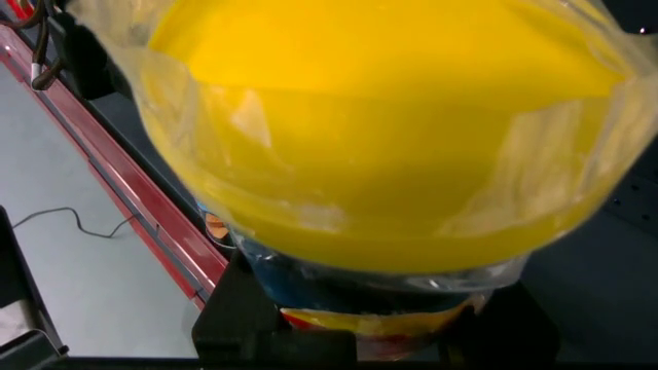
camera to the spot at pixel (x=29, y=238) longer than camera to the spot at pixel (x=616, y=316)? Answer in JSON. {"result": true}
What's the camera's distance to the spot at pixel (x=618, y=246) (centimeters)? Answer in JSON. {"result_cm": 31.3}
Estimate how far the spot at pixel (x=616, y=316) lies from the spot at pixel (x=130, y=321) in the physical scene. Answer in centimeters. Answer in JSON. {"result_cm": 128.7}
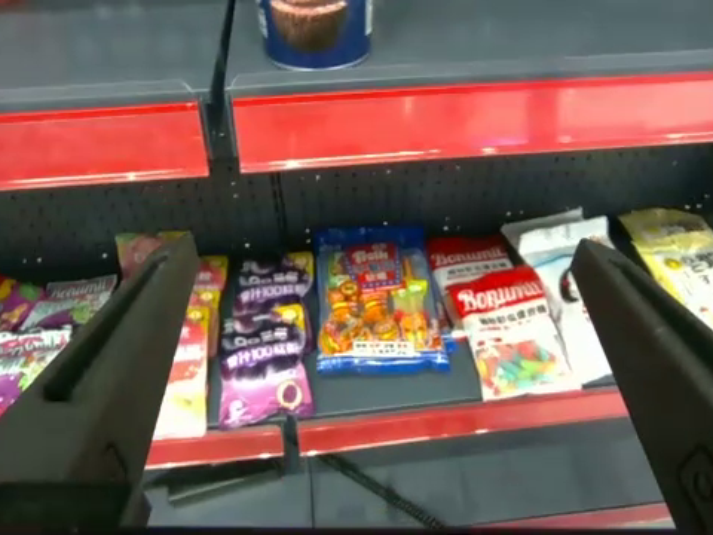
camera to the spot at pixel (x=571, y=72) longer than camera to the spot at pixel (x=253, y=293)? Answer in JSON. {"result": false}
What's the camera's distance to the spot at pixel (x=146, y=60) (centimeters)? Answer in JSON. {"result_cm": 29.4}
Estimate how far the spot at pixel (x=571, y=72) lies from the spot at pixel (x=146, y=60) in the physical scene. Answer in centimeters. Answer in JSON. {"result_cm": 24.7}
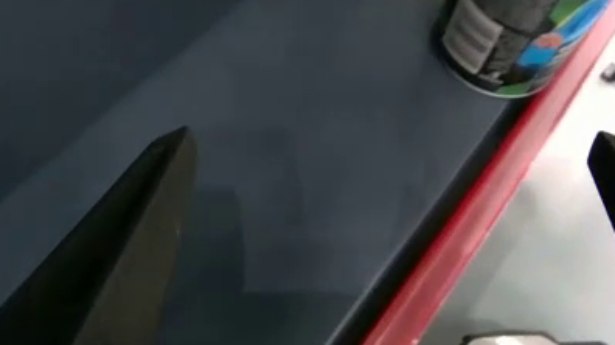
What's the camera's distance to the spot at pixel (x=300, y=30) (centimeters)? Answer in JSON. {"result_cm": 25.5}
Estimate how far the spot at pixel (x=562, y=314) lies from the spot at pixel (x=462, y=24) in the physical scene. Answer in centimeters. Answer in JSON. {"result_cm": 113.1}
